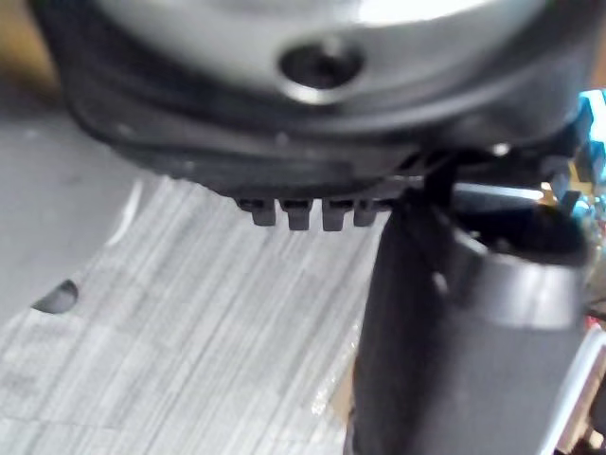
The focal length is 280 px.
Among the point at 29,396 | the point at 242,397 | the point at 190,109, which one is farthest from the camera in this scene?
the point at 242,397

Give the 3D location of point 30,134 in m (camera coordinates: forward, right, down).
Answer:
(0.143, -0.147, -0.055)

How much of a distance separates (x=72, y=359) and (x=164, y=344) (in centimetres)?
17.0

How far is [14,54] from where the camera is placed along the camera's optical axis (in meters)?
0.110

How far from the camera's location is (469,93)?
0.040m

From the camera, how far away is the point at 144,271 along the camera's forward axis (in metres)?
0.600

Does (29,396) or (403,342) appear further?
(29,396)

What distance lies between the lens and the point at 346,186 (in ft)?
0.220

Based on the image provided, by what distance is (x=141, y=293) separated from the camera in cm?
61.0

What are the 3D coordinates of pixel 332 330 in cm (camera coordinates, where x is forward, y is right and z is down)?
(97.8, 5.8, 30.5)

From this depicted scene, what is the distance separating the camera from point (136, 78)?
0.142 ft

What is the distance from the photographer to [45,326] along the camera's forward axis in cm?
53.8

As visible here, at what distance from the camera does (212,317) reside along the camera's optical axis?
0.717 metres

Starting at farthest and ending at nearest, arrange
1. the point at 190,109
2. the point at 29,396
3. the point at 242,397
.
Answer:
the point at 242,397 > the point at 29,396 > the point at 190,109

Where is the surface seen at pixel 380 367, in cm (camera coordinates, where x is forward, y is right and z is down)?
(6.3, 1.4, 2.8)

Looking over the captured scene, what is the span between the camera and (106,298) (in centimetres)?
57.8

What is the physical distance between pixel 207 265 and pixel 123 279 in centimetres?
16.6

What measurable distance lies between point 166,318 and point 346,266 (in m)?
0.524

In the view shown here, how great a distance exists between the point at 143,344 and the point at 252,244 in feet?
1.090

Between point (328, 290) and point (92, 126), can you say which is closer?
point (92, 126)

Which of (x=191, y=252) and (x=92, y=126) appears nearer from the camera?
(x=92, y=126)

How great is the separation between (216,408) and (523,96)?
96.9 centimetres

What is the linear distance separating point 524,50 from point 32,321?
2.502 feet
